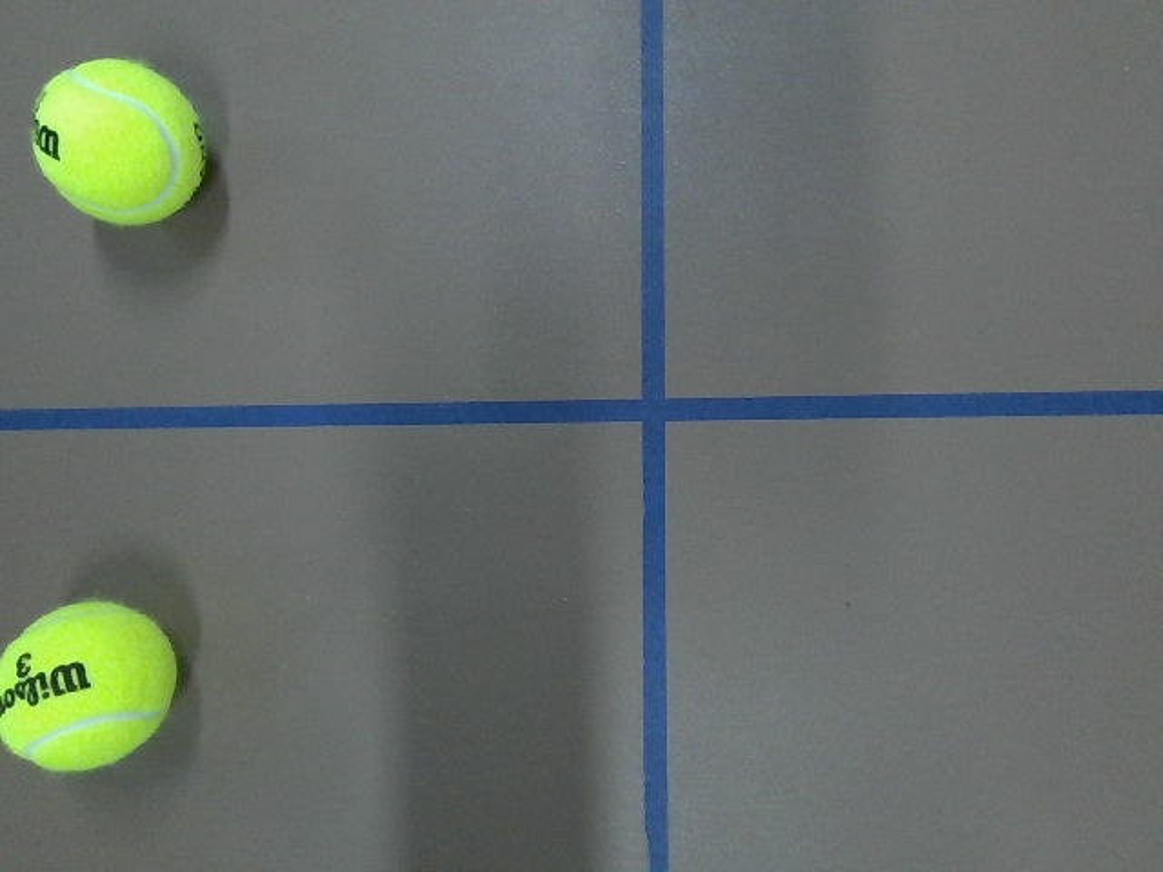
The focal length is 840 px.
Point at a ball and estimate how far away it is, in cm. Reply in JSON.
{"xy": [91, 673], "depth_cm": 33.0}
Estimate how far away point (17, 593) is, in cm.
39.8
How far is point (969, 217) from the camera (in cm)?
36.3
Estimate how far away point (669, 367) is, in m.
0.373
